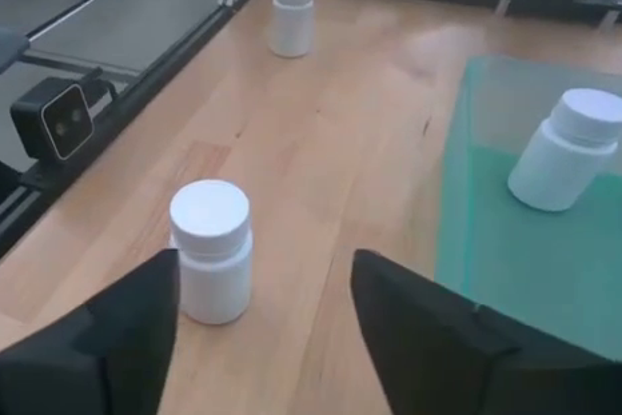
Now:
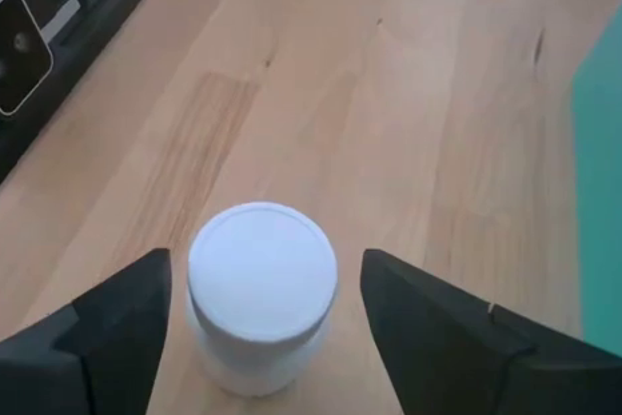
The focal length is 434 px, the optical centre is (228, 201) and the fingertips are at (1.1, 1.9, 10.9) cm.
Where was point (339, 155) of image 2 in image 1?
[283, 190]
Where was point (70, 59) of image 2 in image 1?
[104, 130]
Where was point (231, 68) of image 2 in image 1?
[212, 138]
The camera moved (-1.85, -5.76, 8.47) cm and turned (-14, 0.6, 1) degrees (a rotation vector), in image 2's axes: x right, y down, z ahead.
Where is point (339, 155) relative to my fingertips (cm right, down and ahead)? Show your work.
Match in image 1: (283, 190)
Lens distortion: small
Corrected for the turn = (283, 190) rotated by (14, -0.6, -1) degrees = (279, 80)
Parallax in y = 80 - 155 = -75 px
Pixels from centre = 80 - 201 = -121 px
Depth = (focal length · move down - pixels from centre · move ahead) / parallax = (434 · (-5.76) - (-121) · 8.47) / (-75) = (-2499.84 - (-1024.87)) / (-75) = -1474.97 / (-75) = 19.7 cm
Right of the camera = (x - centre x) · depth / focal length = (339 - 228) · 19.7 / 434 = 5.0 cm
Down from the camera = (y - centre y) · depth / focal length = (155 - 201) · 19.7 / 434 = -2.1 cm
From the fingertips = (right, down, depth) - fingertips = (5.0, -2.1, 19.7) - (1.1, 1.9, 10.9) = (3.9, -4.0, 8.8) cm
Would the fingertips close on that exact spot? no
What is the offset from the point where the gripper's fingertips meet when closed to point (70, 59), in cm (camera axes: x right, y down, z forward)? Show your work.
Match in image 1: (104, 130)
Lens distortion: small
Corrected for the turn = (104, 130) rotated by (14, -0.6, -1) degrees = (87, 16)
Parallax in y = 16 - 59 = -43 px
Pixels from centre = 16 - 201 = -185 px
Depth = (focal length · move down - pixels from centre · move ahead) / parallax = (434 · (-5.76) - (-185) · 8.47) / (-43) = (-2499.84 - (-1566.95)) / (-43) = -932.89 / (-43) = 21.7 cm
Right of the camera = (x - centre x) · depth / focal length = (70 - 228) · 21.7 / 434 = -7.9 cm
Down from the camera = (y - centre y) · depth / focal length = (59 - 201) · 21.7 / 434 = -7.1 cm
From the fingertips = (right, down, depth) - fingertips = (-7.9, -7.1, 21.7) - (1.1, 1.9, 10.9) = (-9.0, -9.0, 10.8) cm
Would the fingertips close on that exact spot? no
